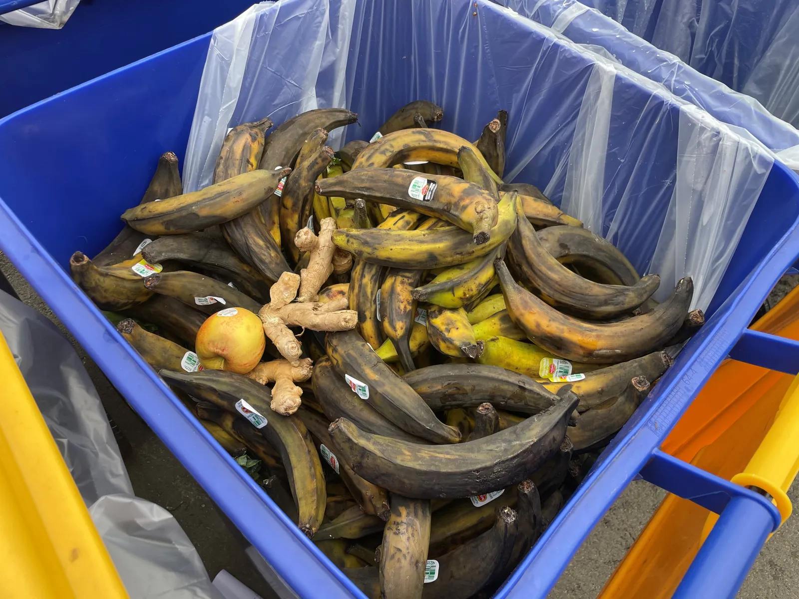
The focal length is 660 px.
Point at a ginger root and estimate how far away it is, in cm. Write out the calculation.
Pixel: (299, 316)
Edge pixels: (258, 315), (357, 319)
Apparent size = √((357 - 258)² + (319 - 315)²) = 99 px
Physical size ≈ 12.0 cm
Distance = focal length × physical size / apparent size = 660 × 12.0 / 99 = 80.0 cm
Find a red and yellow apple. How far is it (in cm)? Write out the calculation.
Pixel: (231, 341)
Edge pixels: (197, 353), (263, 329)
Apparent size = √((263 - 197)² + (353 - 329)²) = 70 px
Physical size ≈ 8.3 cm
Distance = focal length × physical size / apparent size = 660 × 8.3 / 70 = 78.3 cm
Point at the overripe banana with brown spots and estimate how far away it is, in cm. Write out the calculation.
Pixel: (455, 459)
Edge pixels: (342, 459), (563, 440)
Apparent size = √((563 - 342)² + (459 - 440)²) = 222 px
Physical size ≈ 22.1 cm
Distance = focal length × physical size / apparent size = 660 × 22.1 / 222 = 65.7 cm
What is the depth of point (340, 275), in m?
0.906
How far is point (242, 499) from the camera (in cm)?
61.4
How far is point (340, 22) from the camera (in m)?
1.094
